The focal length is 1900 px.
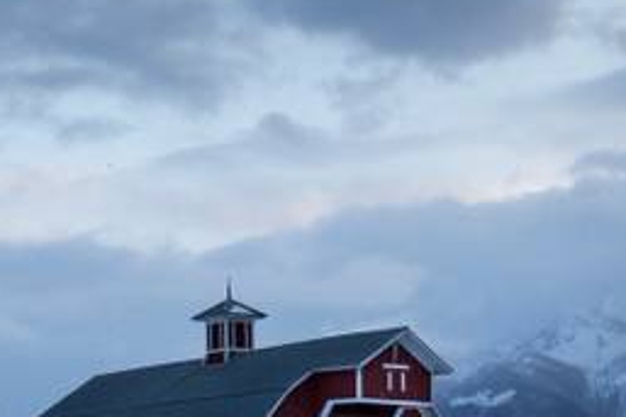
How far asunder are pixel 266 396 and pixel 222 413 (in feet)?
5.84

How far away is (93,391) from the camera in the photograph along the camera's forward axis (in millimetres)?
66707

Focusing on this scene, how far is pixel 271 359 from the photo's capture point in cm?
5907

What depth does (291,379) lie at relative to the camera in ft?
182

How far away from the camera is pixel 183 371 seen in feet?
206

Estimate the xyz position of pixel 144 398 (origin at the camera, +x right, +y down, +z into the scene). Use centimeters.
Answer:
(-549, 622, 6191)

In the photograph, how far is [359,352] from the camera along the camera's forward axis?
5502 centimetres

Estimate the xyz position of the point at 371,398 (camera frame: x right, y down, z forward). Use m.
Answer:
(1.68, 5.48, 54.87)

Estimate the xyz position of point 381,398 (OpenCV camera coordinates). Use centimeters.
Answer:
(197, 550, 5514)

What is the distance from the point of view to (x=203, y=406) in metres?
57.7

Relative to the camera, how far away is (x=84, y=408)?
2562 inches

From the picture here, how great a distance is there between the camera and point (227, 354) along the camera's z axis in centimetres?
6253

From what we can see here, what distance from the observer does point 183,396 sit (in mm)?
59673
